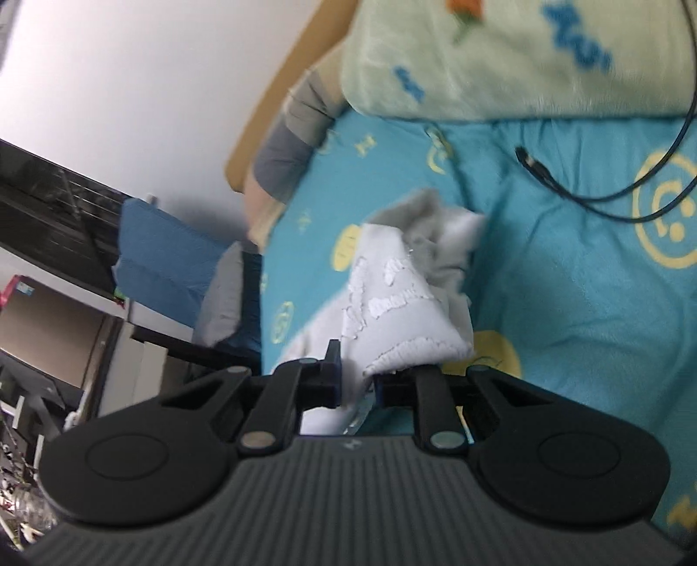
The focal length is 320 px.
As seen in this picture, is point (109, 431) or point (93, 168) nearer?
point (109, 431)

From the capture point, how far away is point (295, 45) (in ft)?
2.808

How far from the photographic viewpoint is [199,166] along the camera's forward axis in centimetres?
113.2

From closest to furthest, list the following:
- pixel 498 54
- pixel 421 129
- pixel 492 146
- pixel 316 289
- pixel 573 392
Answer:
pixel 573 392 → pixel 498 54 → pixel 492 146 → pixel 421 129 → pixel 316 289

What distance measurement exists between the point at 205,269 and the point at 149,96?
0.742 meters

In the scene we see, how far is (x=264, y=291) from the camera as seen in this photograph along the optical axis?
0.708m

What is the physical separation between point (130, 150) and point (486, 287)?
4.530ft

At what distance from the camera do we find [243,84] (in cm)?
95.5

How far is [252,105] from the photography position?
1013 millimetres

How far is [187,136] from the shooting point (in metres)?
1.042

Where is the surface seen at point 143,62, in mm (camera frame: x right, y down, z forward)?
(-770, -762, 808)

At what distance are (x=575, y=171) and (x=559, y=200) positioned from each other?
30mm

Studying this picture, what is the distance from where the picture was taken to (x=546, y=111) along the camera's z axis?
0.214 m

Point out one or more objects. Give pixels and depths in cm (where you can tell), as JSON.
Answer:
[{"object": "black cable", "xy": [570, 195]}, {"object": "green blanket", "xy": [501, 56], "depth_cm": 19.7}]

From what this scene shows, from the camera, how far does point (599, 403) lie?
13.3cm

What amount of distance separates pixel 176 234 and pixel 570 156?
1223mm

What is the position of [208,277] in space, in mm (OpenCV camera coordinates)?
(-600, 34, 1242)

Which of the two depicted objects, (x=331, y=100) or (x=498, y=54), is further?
(x=331, y=100)
